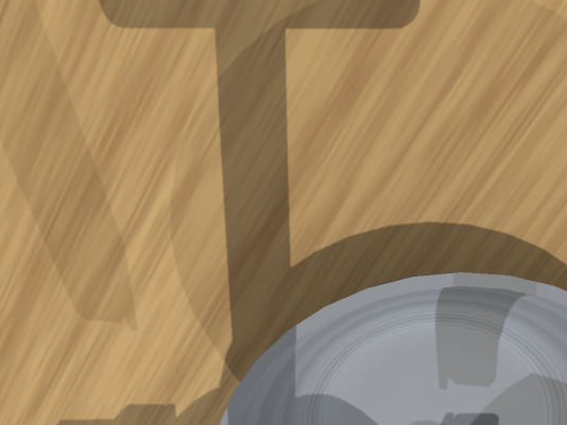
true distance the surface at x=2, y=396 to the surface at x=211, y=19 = 117 millimetres.
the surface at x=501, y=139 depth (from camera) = 137 millimetres.
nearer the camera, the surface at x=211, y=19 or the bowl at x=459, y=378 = The surface at x=211, y=19.
